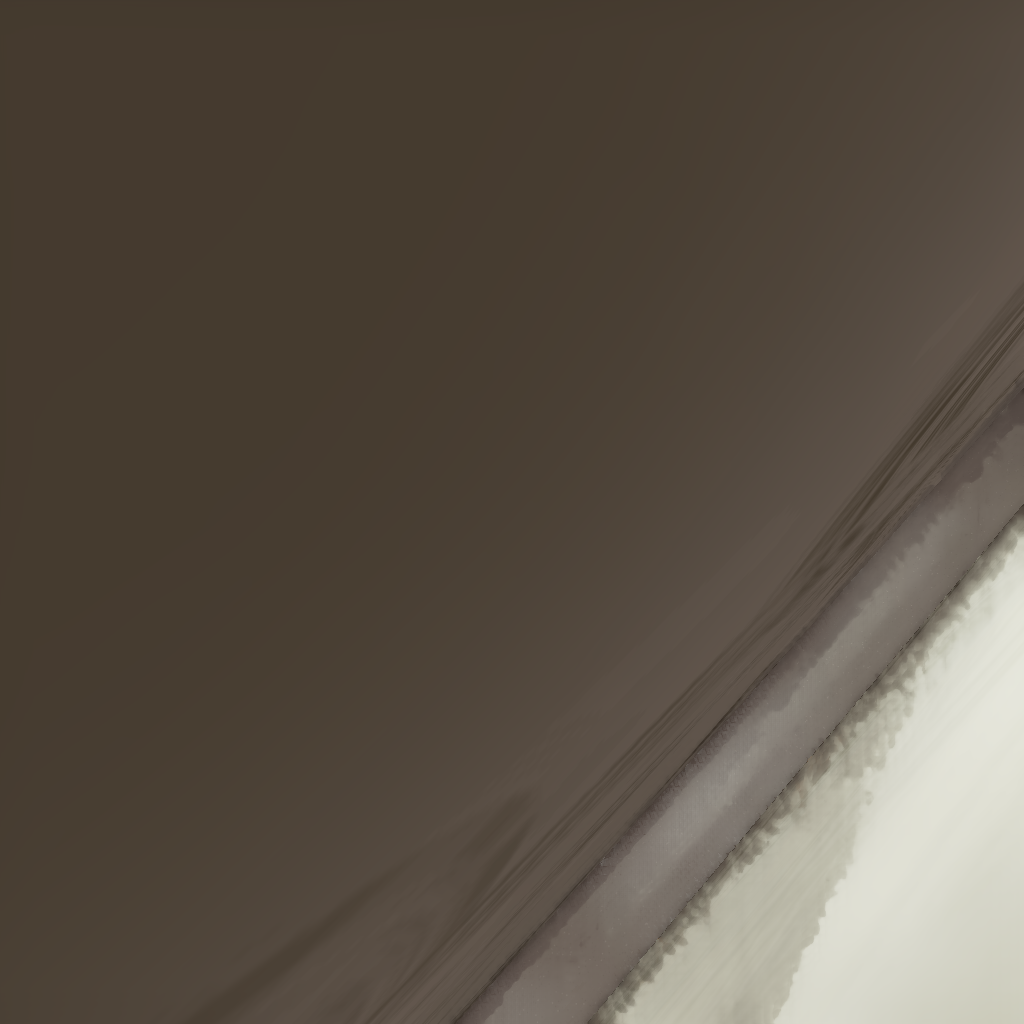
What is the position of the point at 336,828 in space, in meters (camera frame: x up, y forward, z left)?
(-0.098, 0.280, 0.054)

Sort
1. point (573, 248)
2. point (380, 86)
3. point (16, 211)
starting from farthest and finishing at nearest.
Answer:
point (573, 248) > point (380, 86) > point (16, 211)

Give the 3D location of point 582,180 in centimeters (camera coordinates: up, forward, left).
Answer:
(5.4, 14.8, -1.2)

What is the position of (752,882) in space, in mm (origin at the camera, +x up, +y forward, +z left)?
(-388, 947, -252)

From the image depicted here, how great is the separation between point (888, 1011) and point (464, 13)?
31.6 cm

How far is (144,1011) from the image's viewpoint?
0.256 m

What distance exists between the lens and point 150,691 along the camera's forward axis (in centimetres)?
15.0

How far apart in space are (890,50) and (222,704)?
206 millimetres

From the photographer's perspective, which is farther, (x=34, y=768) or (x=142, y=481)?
(x=34, y=768)

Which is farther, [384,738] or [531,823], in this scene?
[531,823]

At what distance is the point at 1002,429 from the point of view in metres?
2.049

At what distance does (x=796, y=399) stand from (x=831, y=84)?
19.0cm

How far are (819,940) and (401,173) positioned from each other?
466mm

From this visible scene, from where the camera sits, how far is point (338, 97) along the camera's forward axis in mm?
100

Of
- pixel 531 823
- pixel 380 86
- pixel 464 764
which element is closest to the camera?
pixel 380 86

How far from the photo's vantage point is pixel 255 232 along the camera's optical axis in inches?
4.09

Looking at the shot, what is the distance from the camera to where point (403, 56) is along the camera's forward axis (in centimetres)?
10.3

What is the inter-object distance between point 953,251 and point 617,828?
1.151m

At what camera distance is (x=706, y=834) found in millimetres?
1689

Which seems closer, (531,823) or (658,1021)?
(531,823)

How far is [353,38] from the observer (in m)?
0.097

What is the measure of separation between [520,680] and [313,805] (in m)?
0.103

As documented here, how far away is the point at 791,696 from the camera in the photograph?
1.798m
